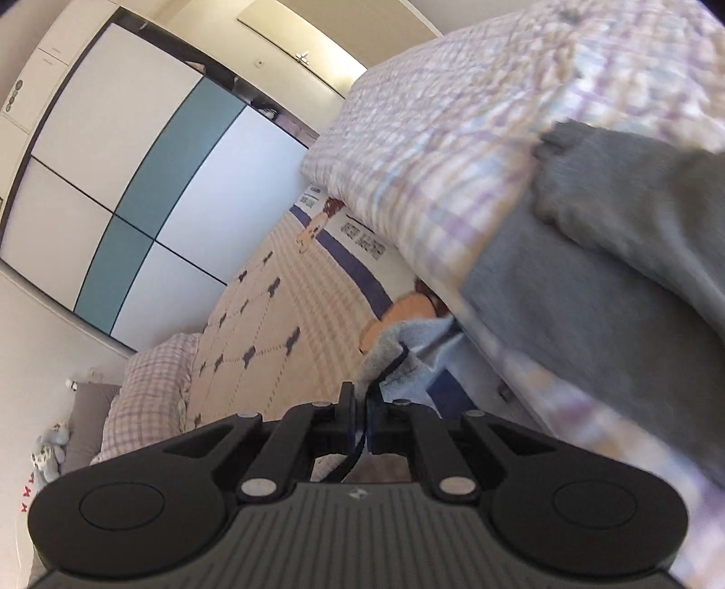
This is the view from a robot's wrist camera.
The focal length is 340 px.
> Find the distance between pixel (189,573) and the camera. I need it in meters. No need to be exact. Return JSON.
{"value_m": 0.03}
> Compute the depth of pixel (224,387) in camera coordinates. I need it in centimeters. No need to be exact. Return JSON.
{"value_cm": 85}
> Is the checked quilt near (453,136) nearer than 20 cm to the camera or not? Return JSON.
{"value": false}
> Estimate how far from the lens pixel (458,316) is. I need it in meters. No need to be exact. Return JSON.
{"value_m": 0.26}
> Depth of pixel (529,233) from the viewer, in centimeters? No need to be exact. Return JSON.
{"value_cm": 20}
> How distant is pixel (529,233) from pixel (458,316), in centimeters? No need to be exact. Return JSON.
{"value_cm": 9}
